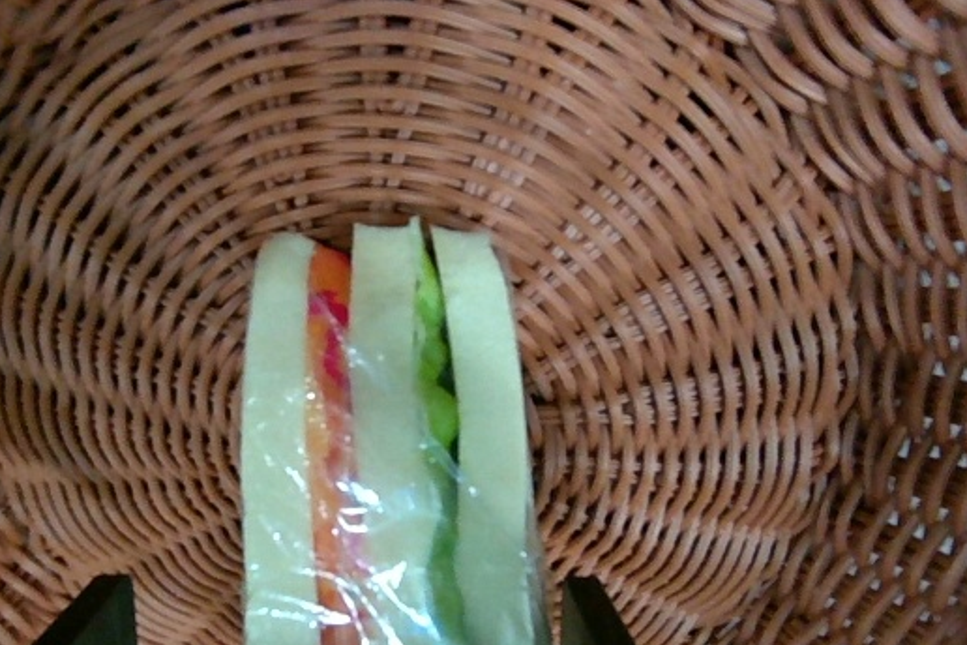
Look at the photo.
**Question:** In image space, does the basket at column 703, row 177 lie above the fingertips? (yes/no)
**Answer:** yes

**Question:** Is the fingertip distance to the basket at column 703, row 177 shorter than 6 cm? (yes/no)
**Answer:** no

